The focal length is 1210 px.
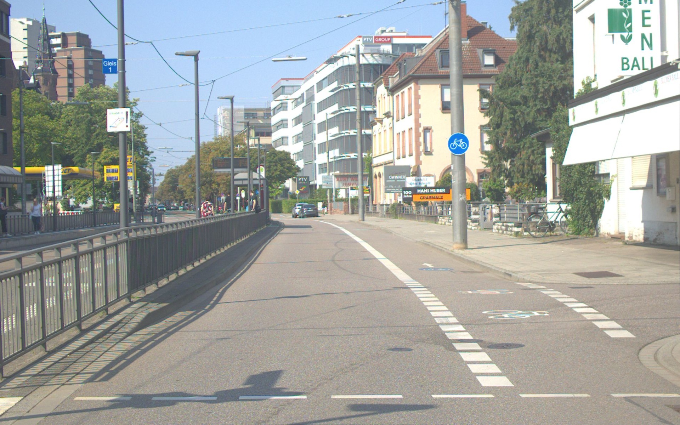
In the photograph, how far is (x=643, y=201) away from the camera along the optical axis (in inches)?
1275

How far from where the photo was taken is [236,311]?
16.2 meters

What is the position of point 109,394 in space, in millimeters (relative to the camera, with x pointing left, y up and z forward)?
(1753, -1424, 9329)

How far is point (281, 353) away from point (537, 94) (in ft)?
159

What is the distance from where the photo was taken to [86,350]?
11.6m

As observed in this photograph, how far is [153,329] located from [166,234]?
4677mm

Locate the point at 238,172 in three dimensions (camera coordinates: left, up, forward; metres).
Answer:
(4.34, 1.55, 52.85)

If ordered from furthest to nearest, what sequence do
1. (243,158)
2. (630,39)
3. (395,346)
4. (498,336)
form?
(243,158) → (630,39) → (498,336) → (395,346)

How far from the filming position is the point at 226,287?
20498 mm

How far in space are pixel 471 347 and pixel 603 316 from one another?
3131mm

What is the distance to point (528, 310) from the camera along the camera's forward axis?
49.9 ft

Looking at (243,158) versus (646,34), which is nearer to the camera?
(646,34)

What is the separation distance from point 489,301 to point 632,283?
4197 mm

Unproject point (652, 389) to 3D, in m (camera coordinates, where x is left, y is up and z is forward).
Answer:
(-2.50, -1.43, 9.64)

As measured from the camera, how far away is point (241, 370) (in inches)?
416

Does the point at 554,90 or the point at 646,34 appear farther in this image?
the point at 554,90

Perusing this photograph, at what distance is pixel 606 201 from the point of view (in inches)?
1422

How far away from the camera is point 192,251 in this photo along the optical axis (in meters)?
21.8

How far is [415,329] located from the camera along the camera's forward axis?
13491mm

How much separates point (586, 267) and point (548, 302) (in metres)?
7.49

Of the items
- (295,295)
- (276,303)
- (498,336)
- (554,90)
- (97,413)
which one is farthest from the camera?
(554,90)

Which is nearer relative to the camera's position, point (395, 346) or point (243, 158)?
point (395, 346)

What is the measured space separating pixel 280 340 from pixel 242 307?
398cm
